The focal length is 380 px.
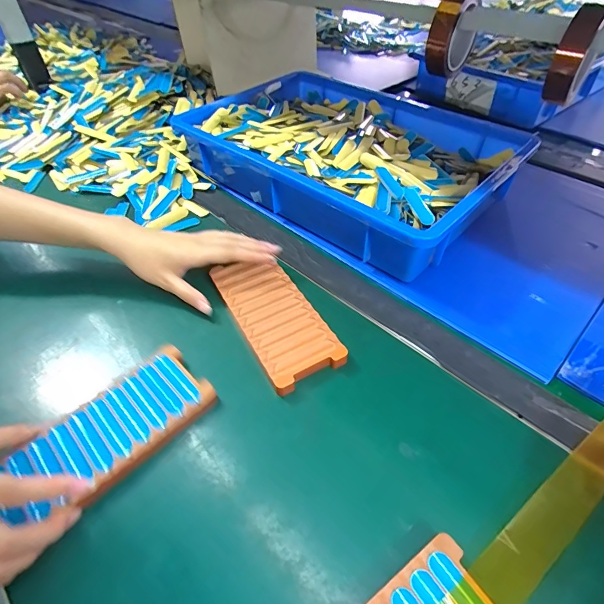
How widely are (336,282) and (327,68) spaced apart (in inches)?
34.44

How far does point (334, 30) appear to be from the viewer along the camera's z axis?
1126 millimetres

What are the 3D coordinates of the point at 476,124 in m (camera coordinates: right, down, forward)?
(0.240, -0.244, 0.527)

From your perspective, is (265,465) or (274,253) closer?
(265,465)

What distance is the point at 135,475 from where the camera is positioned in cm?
30.1

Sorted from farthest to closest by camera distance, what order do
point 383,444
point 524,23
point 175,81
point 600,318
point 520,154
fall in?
point 524,23 → point 175,81 → point 520,154 → point 600,318 → point 383,444

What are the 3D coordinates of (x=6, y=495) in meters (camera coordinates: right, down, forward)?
(-0.186, 0.122, 0.242)

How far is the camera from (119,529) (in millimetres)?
276

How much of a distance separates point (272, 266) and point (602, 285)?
0.366 metres

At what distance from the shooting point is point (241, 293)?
16.15 inches

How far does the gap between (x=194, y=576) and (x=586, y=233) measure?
562mm

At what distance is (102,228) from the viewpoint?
0.477 metres

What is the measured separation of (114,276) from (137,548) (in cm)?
33.3

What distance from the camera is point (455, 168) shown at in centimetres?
50.9

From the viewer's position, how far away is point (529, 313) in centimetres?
40.1

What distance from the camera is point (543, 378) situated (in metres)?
0.349

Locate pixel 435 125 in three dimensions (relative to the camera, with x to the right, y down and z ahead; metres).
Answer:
(0.199, -0.264, 0.574)

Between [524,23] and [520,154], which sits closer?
[520,154]

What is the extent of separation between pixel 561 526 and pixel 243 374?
26.1 centimetres

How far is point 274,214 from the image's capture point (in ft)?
1.734

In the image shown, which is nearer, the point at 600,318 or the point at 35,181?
the point at 600,318

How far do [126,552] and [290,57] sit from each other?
0.899m

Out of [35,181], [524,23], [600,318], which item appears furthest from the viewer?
[524,23]
